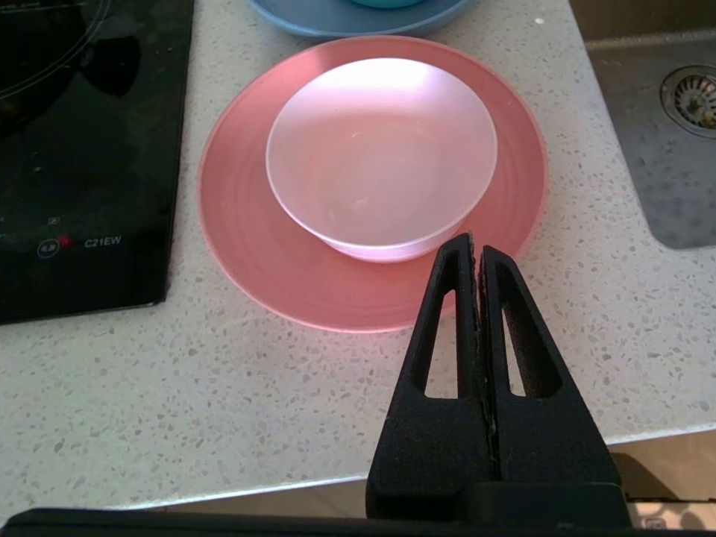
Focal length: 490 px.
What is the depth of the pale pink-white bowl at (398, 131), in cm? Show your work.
Physical span ≈ 11.3 cm
Opposite edges: (316, 235), (446, 72)
Apparent span = √((446 - 316)² + (235 - 72)²) = 208 px
Depth = focal length × physical span / apparent span = 490 × 11.3 / 208 = 26.6 cm
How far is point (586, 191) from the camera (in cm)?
29.2
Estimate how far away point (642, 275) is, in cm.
27.1
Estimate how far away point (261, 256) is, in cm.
25.6
